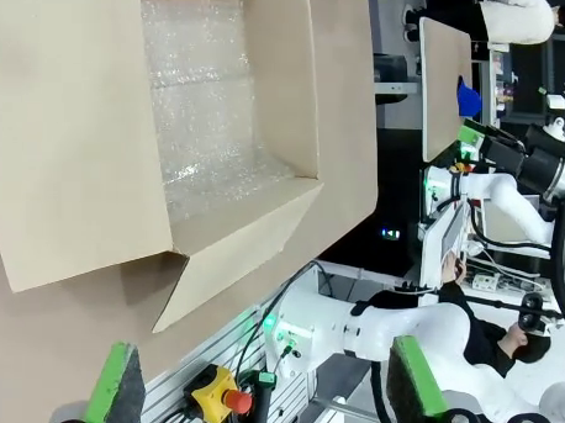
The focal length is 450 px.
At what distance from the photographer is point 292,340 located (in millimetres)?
946

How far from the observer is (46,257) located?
28.9cm

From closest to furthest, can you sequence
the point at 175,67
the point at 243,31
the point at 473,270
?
1. the point at 175,67
2. the point at 243,31
3. the point at 473,270

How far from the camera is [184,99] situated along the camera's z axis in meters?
0.458

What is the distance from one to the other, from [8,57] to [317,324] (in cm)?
80.5

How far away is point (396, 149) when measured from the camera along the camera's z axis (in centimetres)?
203.7

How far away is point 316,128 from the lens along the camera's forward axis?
0.534 meters

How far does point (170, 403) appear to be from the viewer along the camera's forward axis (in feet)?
2.283

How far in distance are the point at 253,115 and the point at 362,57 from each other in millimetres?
405

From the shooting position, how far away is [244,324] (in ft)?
2.838

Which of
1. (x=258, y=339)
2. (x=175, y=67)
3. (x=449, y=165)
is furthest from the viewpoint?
(x=449, y=165)

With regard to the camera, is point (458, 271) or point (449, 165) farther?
point (458, 271)

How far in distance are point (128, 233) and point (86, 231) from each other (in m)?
0.032

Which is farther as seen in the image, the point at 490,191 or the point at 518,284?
the point at 518,284

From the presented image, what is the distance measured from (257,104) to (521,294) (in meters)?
5.315

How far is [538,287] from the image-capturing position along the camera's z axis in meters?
4.857

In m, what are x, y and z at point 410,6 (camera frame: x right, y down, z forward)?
(1.245, -1.972, 3.914)

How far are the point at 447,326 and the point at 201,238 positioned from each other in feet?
2.052

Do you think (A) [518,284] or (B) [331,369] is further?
(A) [518,284]

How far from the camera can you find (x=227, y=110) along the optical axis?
52.0 centimetres

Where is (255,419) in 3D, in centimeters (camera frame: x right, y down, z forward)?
(-5.3, 44.1, 88.0)

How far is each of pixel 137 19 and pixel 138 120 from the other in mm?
74

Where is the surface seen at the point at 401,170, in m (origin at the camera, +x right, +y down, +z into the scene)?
(0.541, -0.186, 1.986)
